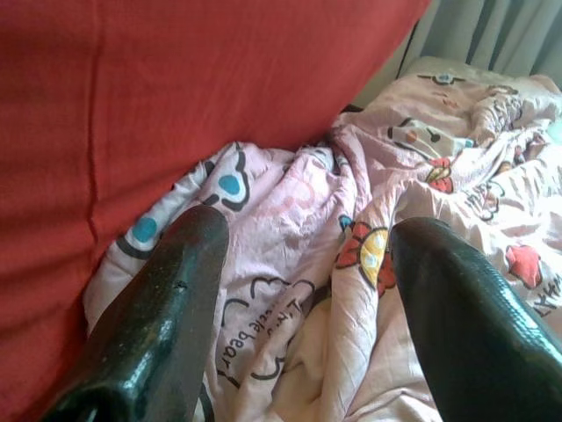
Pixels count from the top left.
> Need depth of pixel (355, 114) from the camera. Answer in millimetres.
882
> Which of pixel (255, 59) and pixel (256, 329) is at the front, depth-wise?
pixel (255, 59)
> checking depth order, pixel (49, 137) or pixel (463, 102) nearer the camera?
pixel (49, 137)
> Which one is farther, camera-wise: pixel (351, 174) or pixel (33, 126)?
pixel (351, 174)
